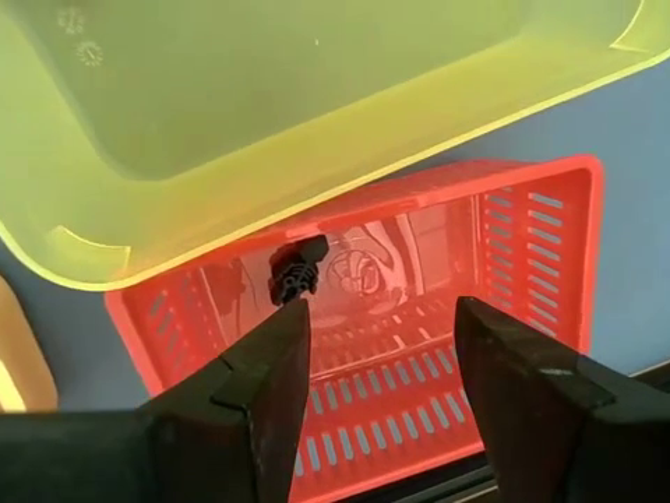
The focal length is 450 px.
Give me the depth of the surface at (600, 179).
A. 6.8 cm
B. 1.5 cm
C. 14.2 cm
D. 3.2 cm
C
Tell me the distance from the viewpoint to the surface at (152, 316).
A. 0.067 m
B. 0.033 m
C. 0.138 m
C
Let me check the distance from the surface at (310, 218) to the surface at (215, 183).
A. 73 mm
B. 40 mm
B
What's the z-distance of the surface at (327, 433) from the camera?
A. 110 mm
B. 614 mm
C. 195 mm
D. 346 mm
C
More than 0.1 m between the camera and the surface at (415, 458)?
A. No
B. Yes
B
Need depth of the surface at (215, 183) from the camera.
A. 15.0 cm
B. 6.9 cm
A
